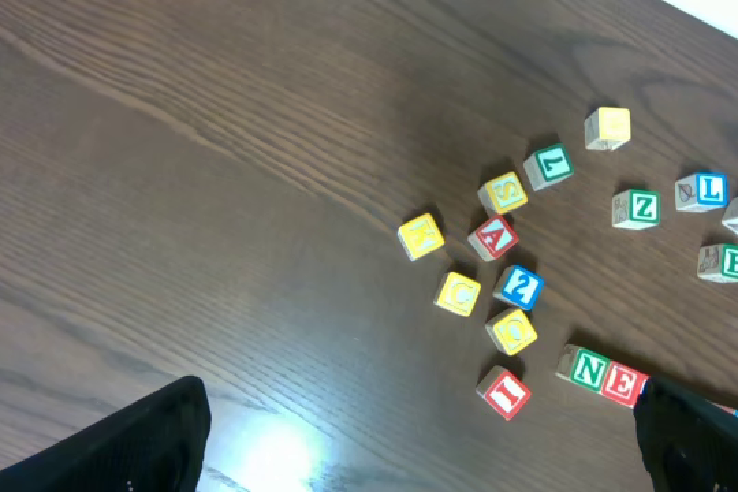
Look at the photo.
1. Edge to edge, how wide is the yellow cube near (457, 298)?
I'd say 3.2 cm.
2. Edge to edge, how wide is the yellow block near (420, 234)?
I'd say 3.4 cm.
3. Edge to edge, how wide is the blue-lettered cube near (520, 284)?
I'd say 3.6 cm.
